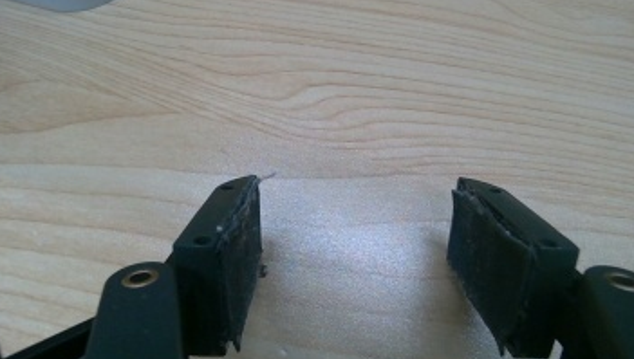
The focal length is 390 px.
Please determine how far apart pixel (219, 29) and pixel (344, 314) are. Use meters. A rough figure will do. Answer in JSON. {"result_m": 0.12}
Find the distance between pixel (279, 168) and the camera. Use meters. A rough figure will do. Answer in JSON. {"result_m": 0.12}
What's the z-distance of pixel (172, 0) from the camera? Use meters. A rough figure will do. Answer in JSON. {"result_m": 0.17}
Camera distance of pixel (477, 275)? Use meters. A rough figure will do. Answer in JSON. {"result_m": 0.08}
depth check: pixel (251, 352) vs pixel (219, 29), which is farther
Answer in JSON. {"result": "pixel (219, 29)"}
